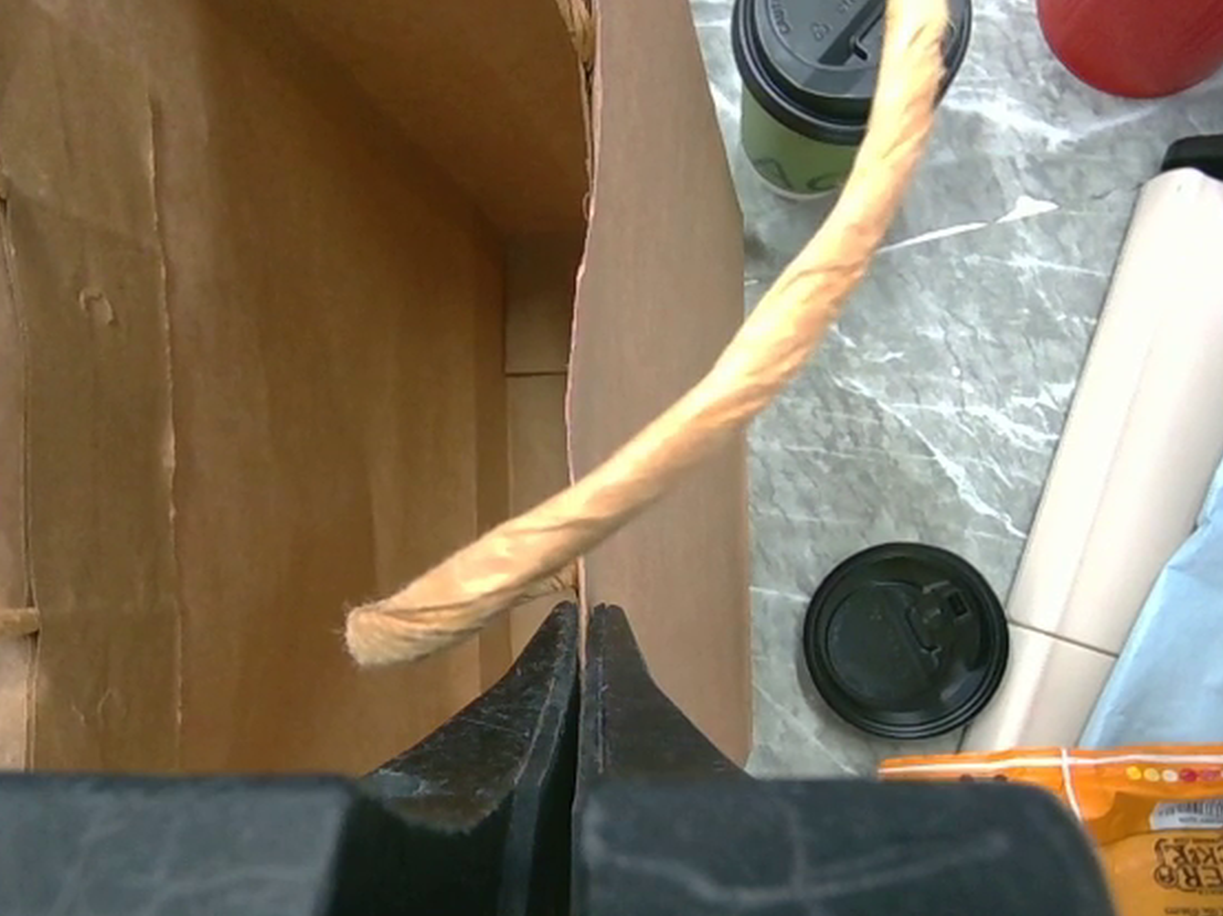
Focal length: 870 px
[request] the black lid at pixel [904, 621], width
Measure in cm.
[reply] 9.2 centimetres
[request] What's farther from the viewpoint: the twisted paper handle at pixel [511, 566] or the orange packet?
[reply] The orange packet
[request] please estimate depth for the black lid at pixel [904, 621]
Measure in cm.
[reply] 41.5 centimetres
